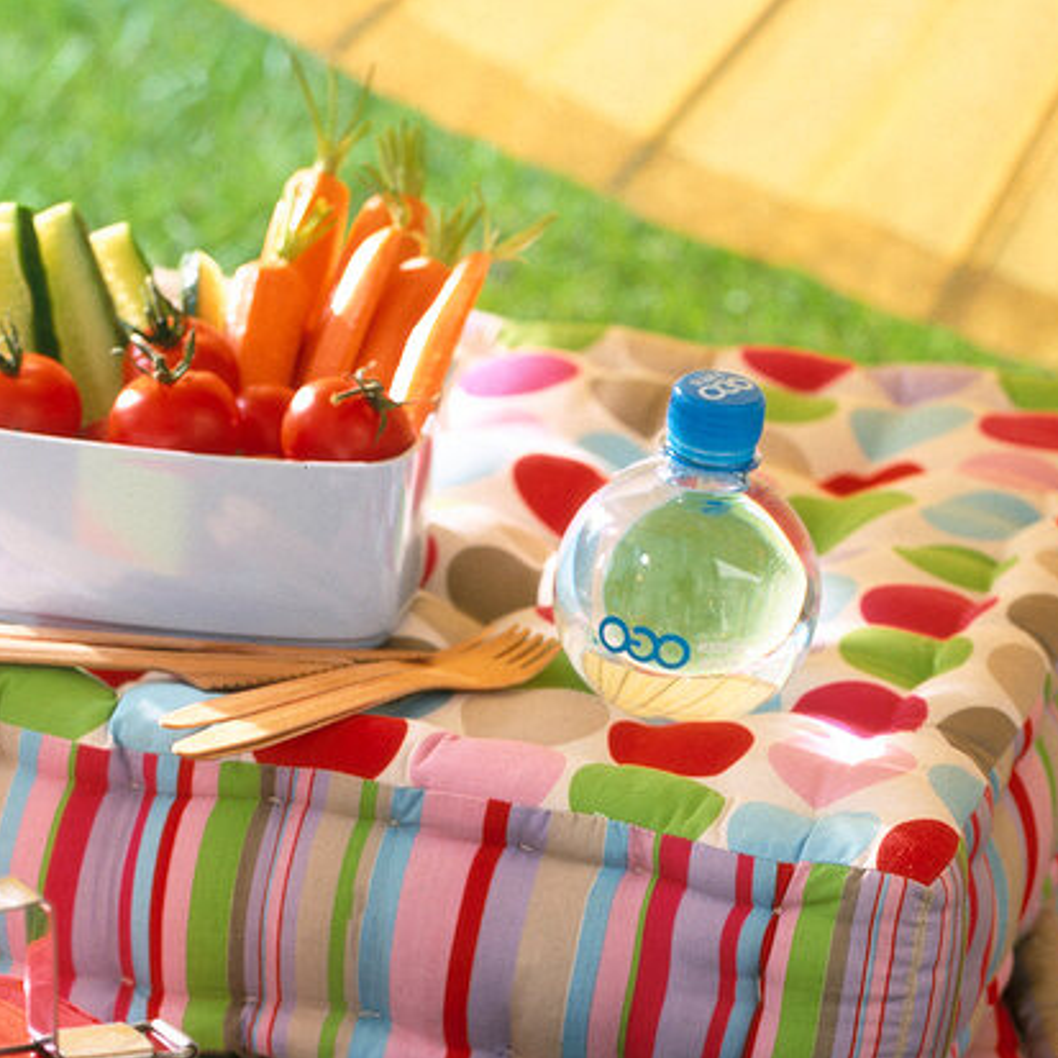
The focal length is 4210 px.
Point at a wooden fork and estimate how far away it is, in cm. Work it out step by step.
Location: (359, 690)
Endpoints: (167, 726), (554, 641)
Span in the image = √((554 - 167)² + (726 - 641)²) = 396 px
Physical span ≈ 12.4 cm
Distance from the camera = focal length · physical span / span in the image = 4210 · 12.4 / 396 = 131.8 cm
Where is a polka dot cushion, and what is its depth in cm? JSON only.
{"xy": [431, 821], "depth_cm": 129.3}
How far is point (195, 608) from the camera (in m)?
1.348
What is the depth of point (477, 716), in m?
1.333
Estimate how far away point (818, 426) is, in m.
1.636
